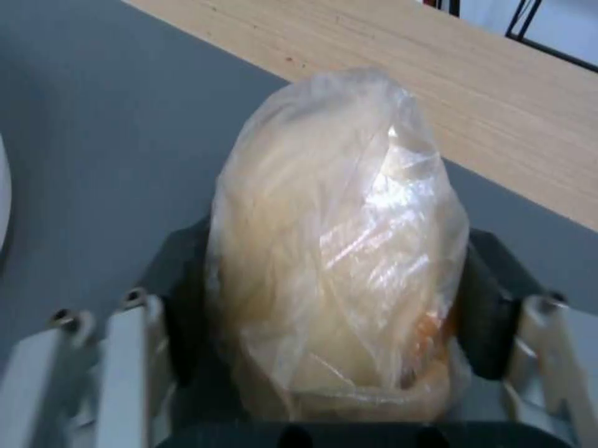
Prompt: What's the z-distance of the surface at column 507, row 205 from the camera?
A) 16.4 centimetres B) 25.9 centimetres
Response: A)

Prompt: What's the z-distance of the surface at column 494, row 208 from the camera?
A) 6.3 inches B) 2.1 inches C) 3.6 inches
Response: A)

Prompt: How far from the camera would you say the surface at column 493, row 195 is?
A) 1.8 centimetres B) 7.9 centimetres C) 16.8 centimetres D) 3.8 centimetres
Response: C)

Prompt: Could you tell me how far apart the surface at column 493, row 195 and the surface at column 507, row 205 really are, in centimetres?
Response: 0.8 centimetres

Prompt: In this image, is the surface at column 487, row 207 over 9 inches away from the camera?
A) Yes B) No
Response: B)

